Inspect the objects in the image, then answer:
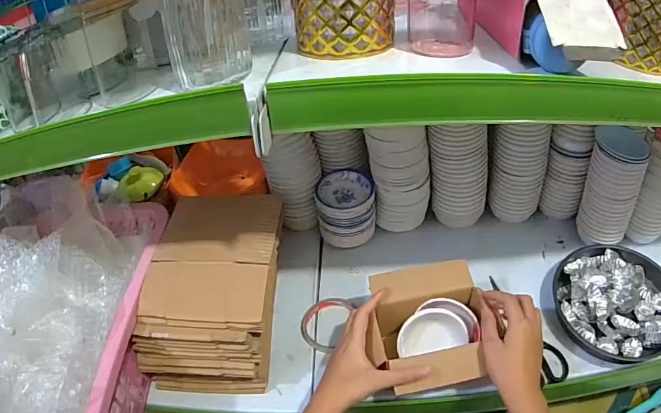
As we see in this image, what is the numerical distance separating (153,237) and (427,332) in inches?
14.95

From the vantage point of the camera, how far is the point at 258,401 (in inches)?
19.93

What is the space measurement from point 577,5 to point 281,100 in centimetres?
26.7

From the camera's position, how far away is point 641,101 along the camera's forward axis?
0.976 feet

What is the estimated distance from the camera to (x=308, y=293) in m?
0.63

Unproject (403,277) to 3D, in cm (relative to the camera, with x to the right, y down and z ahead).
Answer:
(8.9, 8.7, 51.8)

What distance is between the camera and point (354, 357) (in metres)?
0.46

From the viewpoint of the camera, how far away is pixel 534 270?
0.60m

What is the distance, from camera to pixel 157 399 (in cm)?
51.5

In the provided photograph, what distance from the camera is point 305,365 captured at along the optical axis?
21.17 inches

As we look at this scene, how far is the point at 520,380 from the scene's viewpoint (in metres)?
0.39

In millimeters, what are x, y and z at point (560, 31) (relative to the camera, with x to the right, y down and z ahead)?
(178, -142, 286)

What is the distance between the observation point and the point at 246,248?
515mm

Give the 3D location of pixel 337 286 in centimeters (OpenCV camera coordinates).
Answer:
(1.0, 11.9, 63.3)
